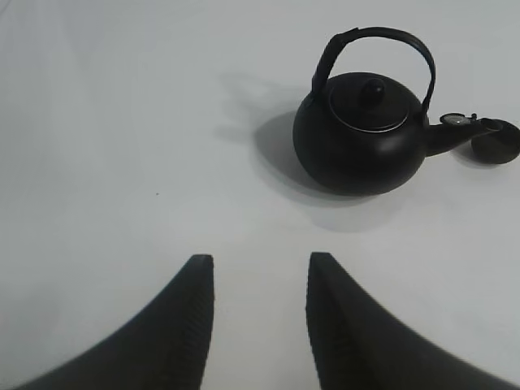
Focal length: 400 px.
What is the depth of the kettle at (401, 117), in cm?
34.9
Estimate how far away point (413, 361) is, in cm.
6.6
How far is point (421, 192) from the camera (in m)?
0.40
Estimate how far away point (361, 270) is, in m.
0.35
